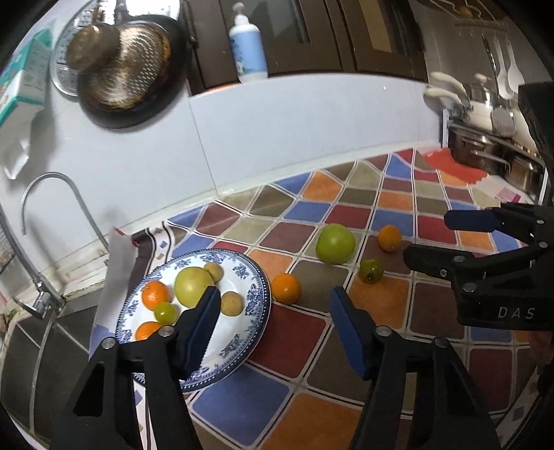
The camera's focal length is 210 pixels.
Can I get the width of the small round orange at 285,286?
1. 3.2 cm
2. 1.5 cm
1. 3.2 cm
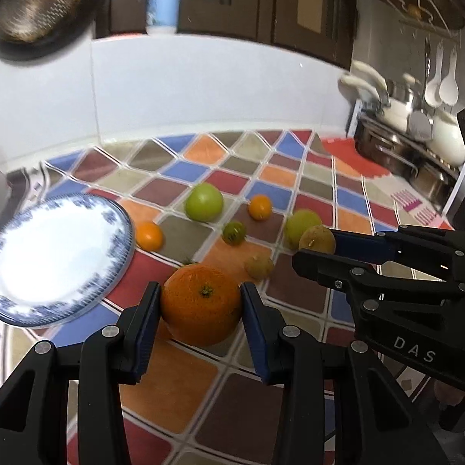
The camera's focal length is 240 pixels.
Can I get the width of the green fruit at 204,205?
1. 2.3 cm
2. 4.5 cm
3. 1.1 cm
2. 4.5 cm
